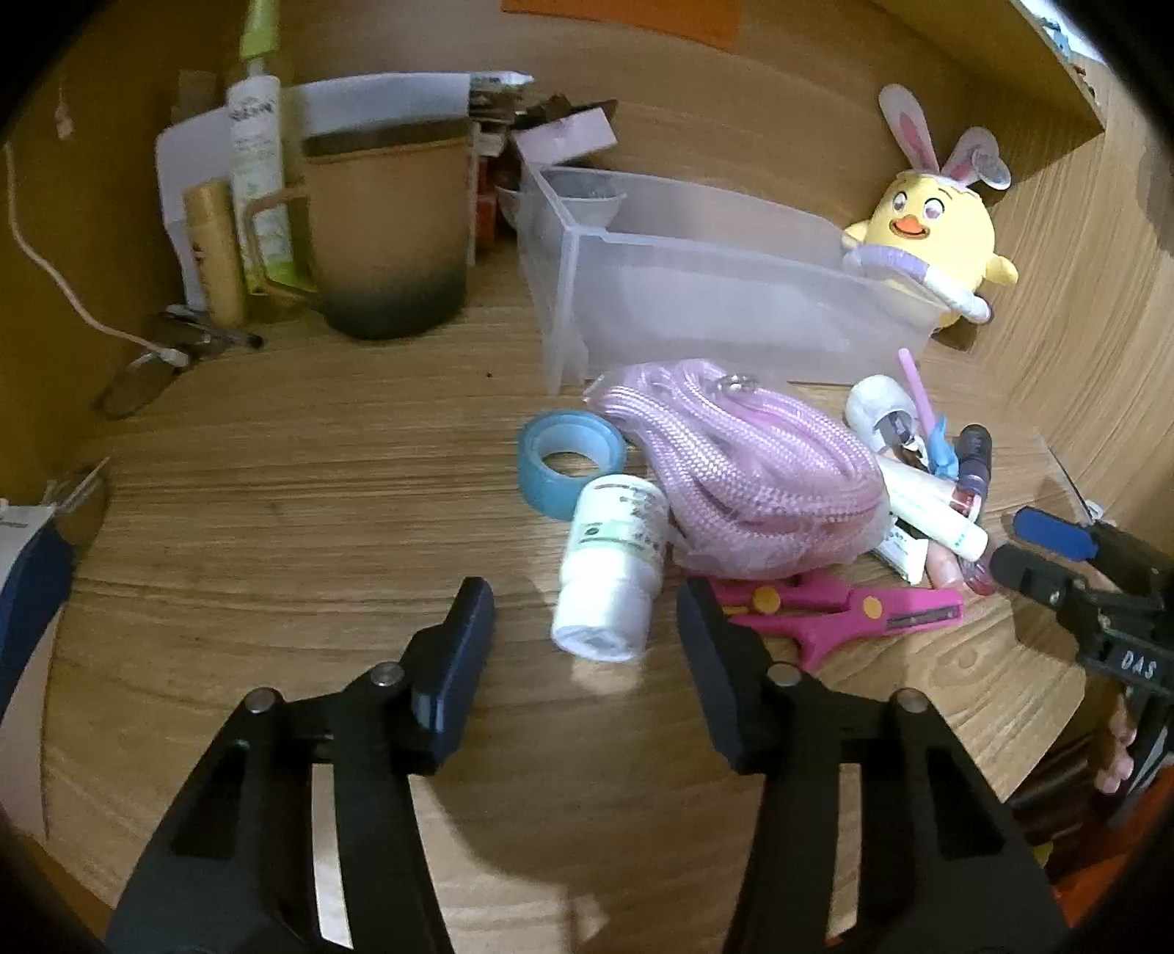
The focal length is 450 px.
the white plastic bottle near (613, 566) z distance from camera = 11cm
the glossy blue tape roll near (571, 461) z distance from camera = 18cm
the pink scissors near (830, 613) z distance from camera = 14cm
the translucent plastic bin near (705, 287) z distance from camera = 18cm
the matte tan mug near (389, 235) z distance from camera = 17cm
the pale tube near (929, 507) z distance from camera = 15cm
